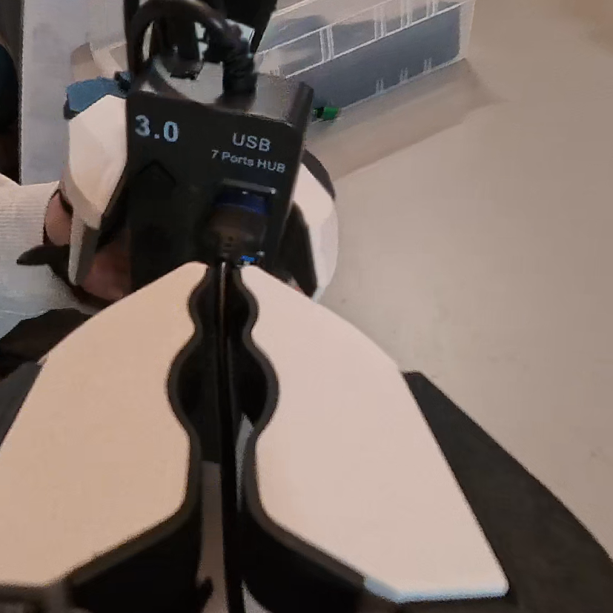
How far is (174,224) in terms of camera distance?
16.2 cm

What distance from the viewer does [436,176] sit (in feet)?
1.412

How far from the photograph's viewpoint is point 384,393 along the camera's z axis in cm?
9.5

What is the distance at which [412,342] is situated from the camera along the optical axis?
33.3cm

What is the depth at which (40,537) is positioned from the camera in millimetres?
66

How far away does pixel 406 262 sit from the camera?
0.377 meters

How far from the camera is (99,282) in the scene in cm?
23.4
